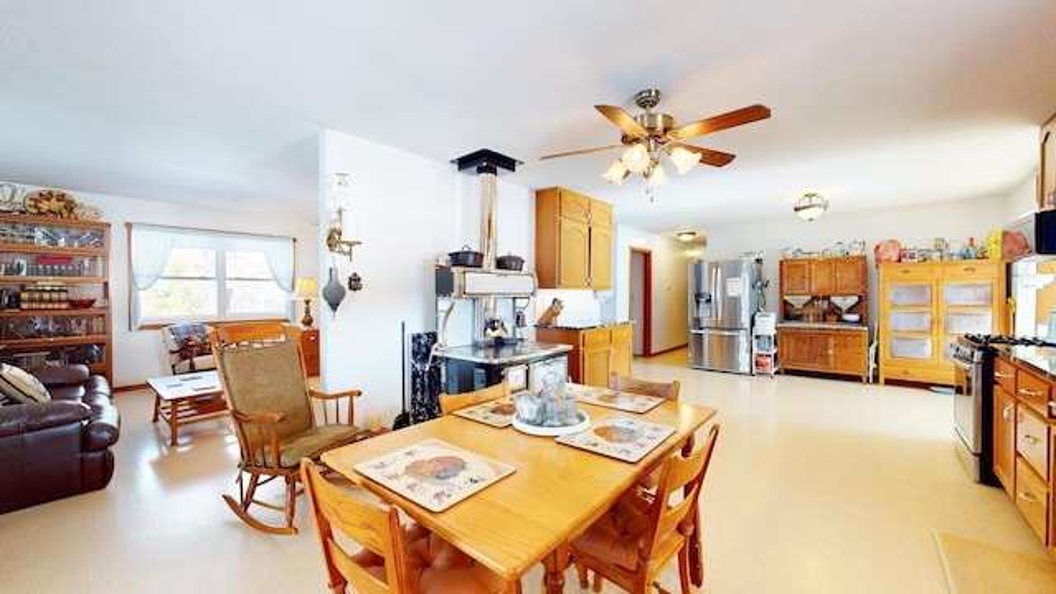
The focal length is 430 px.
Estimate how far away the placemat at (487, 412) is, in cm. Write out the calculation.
Opposite edges: (453, 414), (513, 403)
Physical size ≈ 28.0 cm
Size in pixels = √((513 - 453)² + (414 - 403)²) = 61 px
Depth = focal length · physical size / size in pixels = 430 · 28.0 / 61 = 197.4 cm
